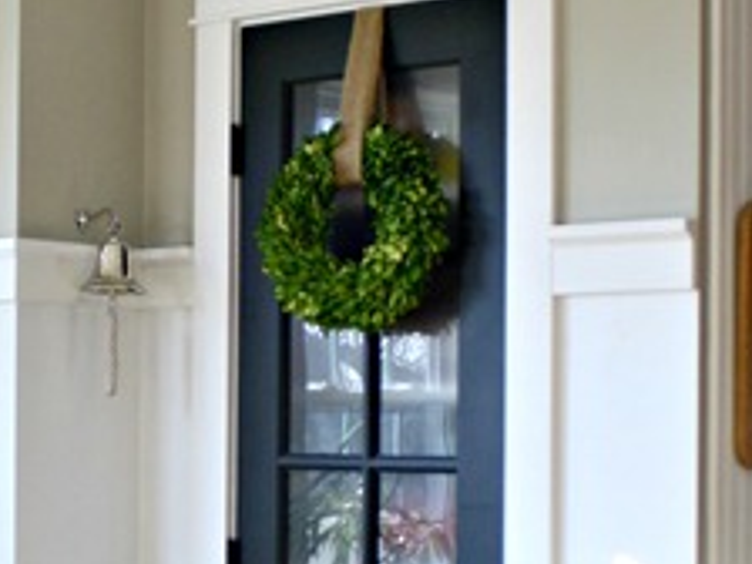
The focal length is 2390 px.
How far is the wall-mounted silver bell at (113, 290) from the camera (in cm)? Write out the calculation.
Edges: (78, 214), (118, 393)
Actual size ~ 35.8 cm
Size in the image = sqrt((118 - 78)**2 + (393 - 214)**2) = 183 px
Distance from the camera = focal length * actual size / size in the image = 2390 * 35.8 / 183 = 467.6 cm
